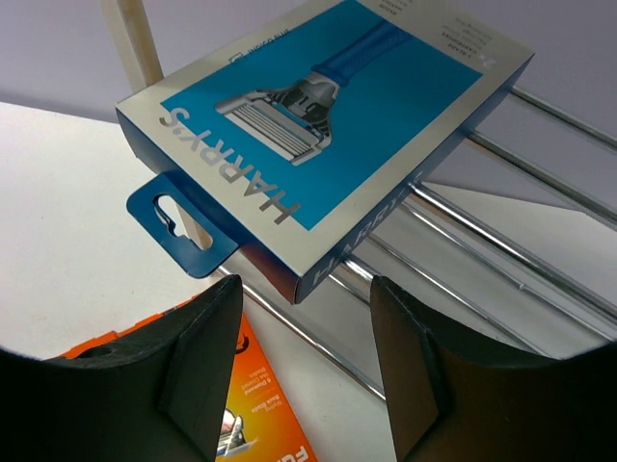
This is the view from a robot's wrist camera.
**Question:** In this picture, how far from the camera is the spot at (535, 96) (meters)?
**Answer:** 0.248 m

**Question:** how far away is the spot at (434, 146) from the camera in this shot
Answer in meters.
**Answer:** 0.169 m

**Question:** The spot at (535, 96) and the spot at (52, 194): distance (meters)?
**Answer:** 0.444 m

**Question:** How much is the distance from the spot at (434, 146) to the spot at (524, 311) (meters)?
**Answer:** 0.270 m

